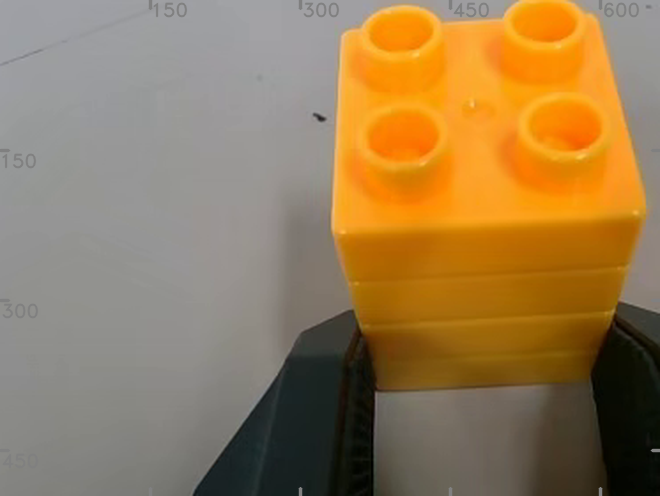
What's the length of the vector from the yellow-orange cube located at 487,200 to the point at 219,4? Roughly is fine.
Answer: About 99 millimeters.
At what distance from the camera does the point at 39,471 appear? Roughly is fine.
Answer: About 101 millimeters.
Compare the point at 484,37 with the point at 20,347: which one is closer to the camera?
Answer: The point at 484,37.
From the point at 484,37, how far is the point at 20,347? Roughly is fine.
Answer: About 82 millimeters.
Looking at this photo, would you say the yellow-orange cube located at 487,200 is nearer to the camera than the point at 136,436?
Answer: Yes.
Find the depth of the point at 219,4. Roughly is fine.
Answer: About 153 millimeters.
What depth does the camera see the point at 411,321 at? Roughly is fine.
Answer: About 87 millimeters.
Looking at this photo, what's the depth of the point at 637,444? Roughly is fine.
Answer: About 76 millimeters.
